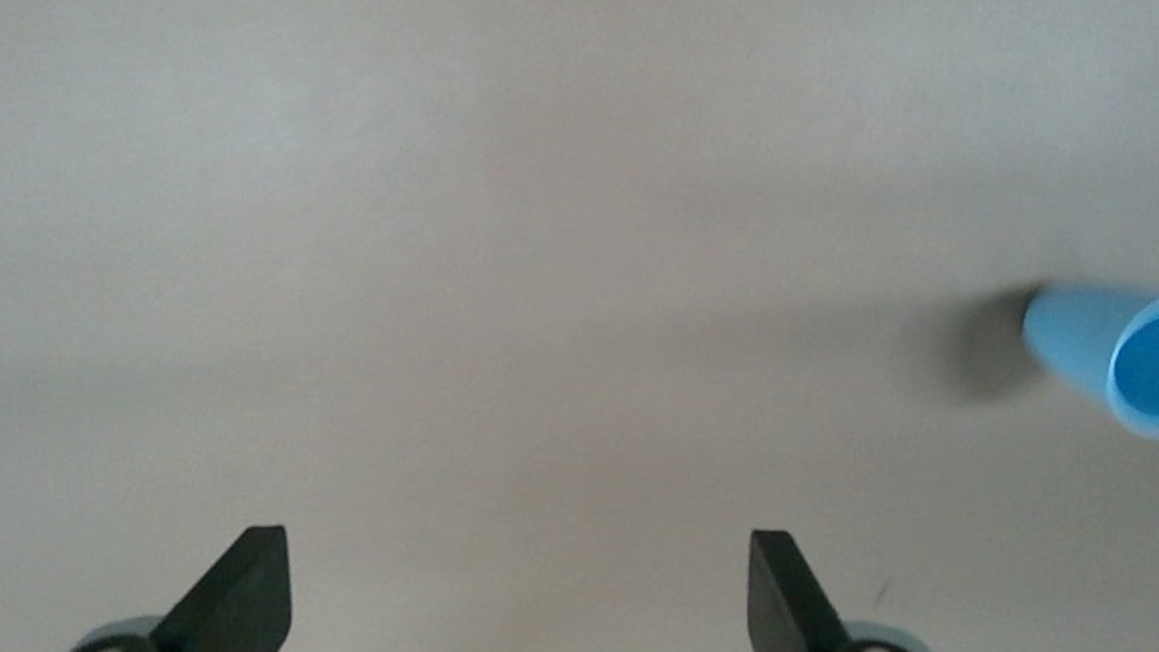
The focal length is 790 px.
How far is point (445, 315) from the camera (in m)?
0.542
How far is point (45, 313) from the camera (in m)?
0.539
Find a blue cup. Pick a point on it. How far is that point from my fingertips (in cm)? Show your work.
Where the fingertips would meet: at (518, 577), depth: about 16.4 cm
Blue cup: at (1137, 362), depth: about 48.8 cm
Ahead = object depth - fingertip depth = 48.8 - 16.4 = 32.4 cm
Right of the fingertips: about 36.9 cm
Down from the fingertips: about -1.1 cm
Straight-line distance = sqrt(ahead^2 + right^2 + down^2) = sqrt(32.4^2 + 36.9^2 + (-1.1)^2) = 49.1 cm
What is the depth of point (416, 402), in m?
0.553
